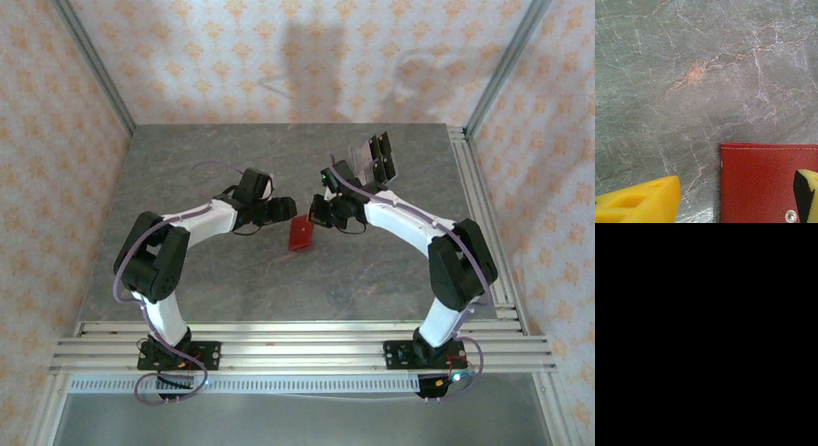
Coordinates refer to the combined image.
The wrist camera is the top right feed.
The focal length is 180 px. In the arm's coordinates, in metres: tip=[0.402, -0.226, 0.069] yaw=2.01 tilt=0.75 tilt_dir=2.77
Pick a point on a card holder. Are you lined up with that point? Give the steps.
Card holder: pixel (764, 181)
Going straight down, the gripper lands at: (697, 159)
Gap right in the image ≈ 0.042 m
Gap up in the image ≈ -0.017 m
Image right, in the arm's axes = (cos(yaw), sin(yaw)) = (cos(2.01), sin(2.01)) = (-0.425, 0.905)
Image up, in the arm's axes = (-sin(yaw), cos(yaw)) = (-0.905, -0.425)
Move = gap right × image right + gap up × image up = 0.042 × (-0.425, 0.905) + (-0.017) × (-0.905, -0.425) = (-0.002, 0.045) m
New position = tip + move = (0.402, -0.226) + (-0.002, 0.045) = (0.400, -0.181) m
Distance to move = √((-0.002)² + 0.045²) = 0.045 m
Lined up (within 0.02 m)? 0.045 ≥ 0.02, so no
